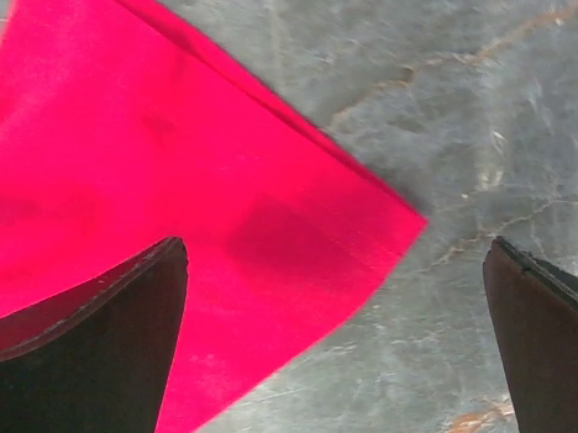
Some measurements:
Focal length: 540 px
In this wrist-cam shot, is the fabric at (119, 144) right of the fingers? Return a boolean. False
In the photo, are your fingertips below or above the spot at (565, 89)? The fingertips appear below the spot at (565, 89) in the photo.
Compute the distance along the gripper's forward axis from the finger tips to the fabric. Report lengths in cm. About 5.0 centimeters, forward only.
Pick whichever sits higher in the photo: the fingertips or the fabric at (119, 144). In the photo, the fabric at (119, 144) appears higher than the fingertips.
